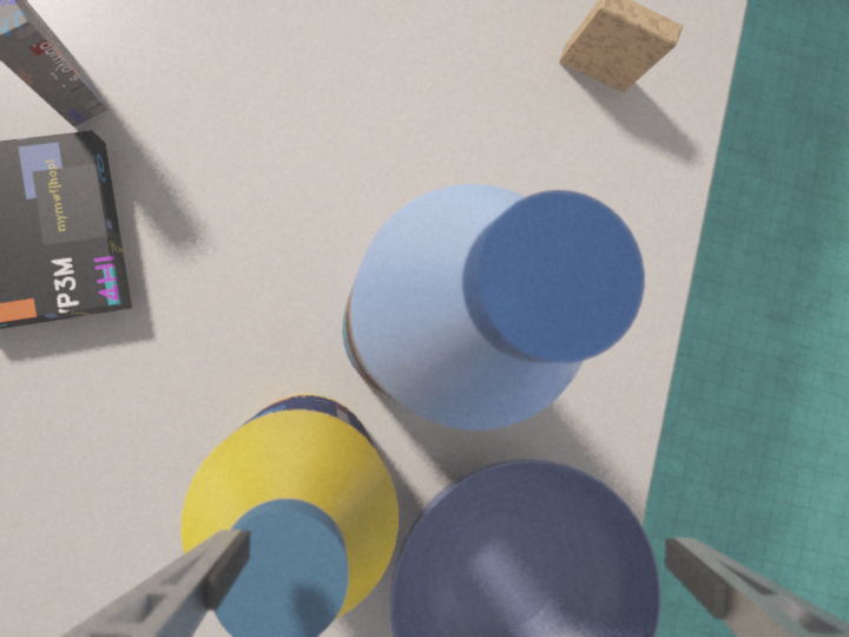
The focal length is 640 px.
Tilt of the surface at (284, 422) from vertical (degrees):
29
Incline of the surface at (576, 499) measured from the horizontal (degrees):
44
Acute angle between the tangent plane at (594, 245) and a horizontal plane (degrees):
0
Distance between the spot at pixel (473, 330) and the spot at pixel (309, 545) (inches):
2.4
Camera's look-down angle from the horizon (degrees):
81
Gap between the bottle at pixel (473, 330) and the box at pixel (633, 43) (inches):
5.0
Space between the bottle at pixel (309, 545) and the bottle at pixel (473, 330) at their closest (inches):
0.6
